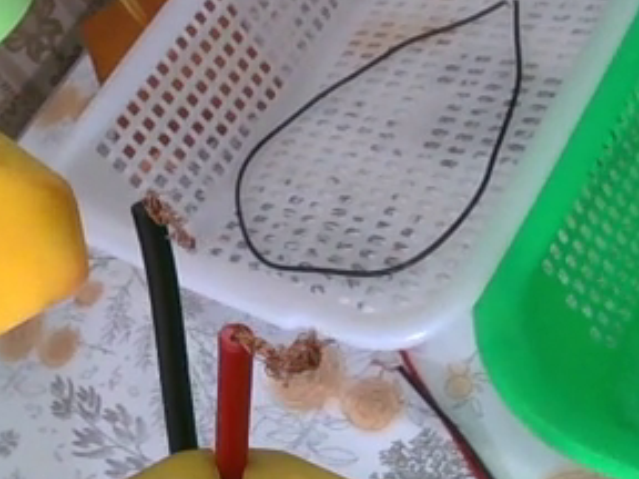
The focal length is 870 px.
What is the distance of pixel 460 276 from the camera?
32.6 centimetres

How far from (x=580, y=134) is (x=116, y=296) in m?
0.311

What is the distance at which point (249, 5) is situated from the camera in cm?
53.6

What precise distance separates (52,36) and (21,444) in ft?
1.392

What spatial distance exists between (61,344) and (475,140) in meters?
0.281

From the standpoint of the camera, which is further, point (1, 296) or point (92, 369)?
point (92, 369)

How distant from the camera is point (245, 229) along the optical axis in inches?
20.45

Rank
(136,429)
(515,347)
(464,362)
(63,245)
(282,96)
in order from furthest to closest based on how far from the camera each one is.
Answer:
(282,96) → (136,429) → (464,362) → (515,347) → (63,245)

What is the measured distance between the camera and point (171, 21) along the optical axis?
50.2 cm

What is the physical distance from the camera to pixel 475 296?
1.054ft

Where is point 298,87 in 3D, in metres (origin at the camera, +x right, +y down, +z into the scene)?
(-0.015, -0.100, 0.568)

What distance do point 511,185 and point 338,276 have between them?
0.154 m

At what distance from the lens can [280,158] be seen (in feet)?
1.784

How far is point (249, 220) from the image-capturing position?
52.6 cm

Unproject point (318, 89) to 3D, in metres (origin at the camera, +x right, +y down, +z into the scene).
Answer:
(-0.002, -0.098, 0.564)

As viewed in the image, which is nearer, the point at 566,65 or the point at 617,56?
the point at 617,56

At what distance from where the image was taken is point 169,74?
50.4cm
